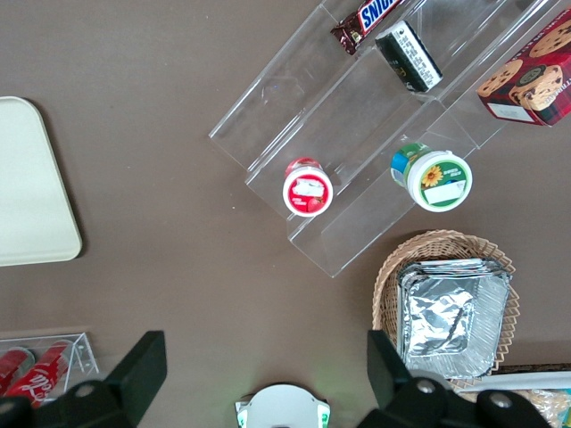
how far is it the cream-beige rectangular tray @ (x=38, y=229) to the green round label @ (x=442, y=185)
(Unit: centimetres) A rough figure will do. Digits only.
62
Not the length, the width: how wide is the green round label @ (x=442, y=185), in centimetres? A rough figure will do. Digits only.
4
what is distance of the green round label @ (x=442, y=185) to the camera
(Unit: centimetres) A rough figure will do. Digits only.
31
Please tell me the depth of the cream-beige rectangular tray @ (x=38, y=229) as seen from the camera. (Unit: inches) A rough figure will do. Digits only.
22
